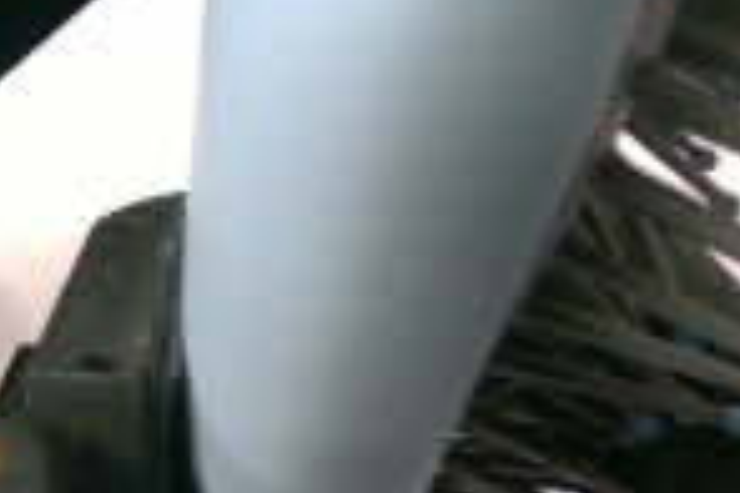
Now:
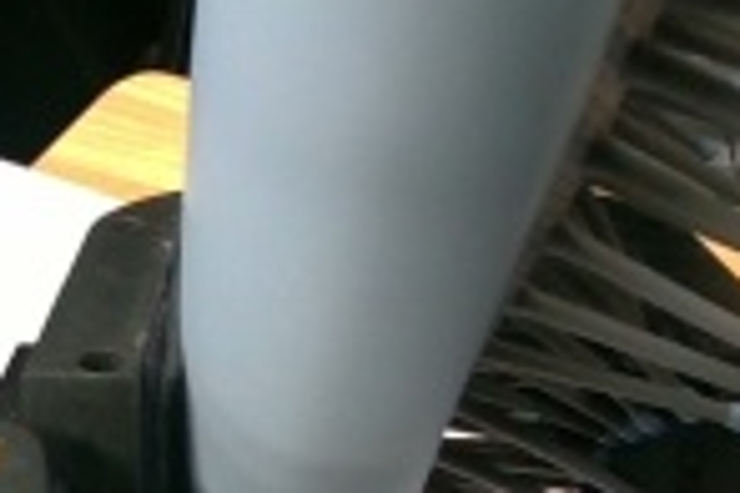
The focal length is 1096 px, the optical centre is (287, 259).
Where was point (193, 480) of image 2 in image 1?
on the gripper
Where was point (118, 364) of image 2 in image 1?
on the gripper
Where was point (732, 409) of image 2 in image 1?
on the gripper
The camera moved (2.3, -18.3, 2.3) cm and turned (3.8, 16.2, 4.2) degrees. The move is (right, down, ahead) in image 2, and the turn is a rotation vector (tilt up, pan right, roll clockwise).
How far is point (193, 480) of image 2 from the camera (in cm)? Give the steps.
Same point in image 1: it moves with the camera, so can't triangulate
Depth by eye ≈ 8.3 cm
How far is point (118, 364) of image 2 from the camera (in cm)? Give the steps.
Same point in image 1: it moves with the camera, so can't triangulate
Depth by eye ≈ 8.1 cm
